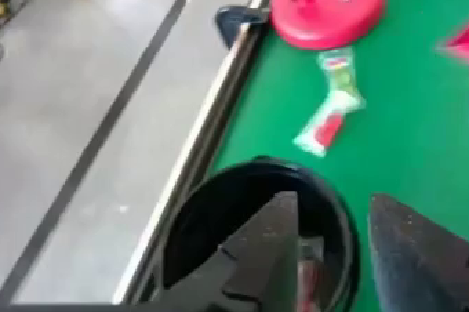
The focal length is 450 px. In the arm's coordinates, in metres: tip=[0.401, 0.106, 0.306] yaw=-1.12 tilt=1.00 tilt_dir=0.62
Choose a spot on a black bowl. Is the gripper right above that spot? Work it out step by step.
Black bowl: pixel (211, 213)
Spot straight below the gripper: below the image
Gap right in the image ~ -0.142 m
Gap up in the image ~ 0.120 m
Image right, in the arm's axes = (cos(yaw), sin(yaw)) = (cos(-1.12), sin(-1.12)) = (0.436, -0.900)
Image up, in the arm's axes = (-sin(yaw), cos(yaw)) = (0.900, 0.436)
Move = gap right * image right + gap up * image up = -0.142 * (0.436, -0.900) + 0.120 * (0.900, 0.436) = (0.046, 0.180) m
Target = tip + move = (0.401, 0.106) + (0.046, 0.180) = (0.447, 0.286) m
Distance to move = sqrt(0.046**2 + 0.180**2) = 0.186 m
Lined up (within 0.02 m)? 0.186 >= 0.02, so no
